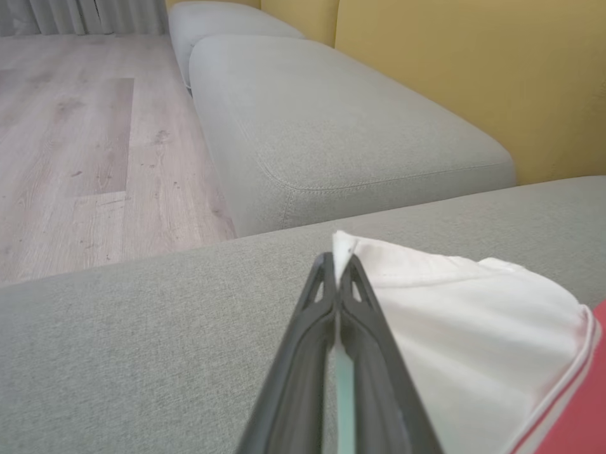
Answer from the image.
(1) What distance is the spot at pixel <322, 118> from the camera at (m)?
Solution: 0.602 meters
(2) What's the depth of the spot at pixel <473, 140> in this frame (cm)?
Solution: 61.6 centimeters
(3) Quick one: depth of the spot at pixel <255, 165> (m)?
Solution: 0.535 meters
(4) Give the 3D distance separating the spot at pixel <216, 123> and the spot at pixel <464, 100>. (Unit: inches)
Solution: 24.9 inches
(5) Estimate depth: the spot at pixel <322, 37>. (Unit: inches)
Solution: 57.0 inches
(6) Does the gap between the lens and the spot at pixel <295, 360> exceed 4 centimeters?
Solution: yes
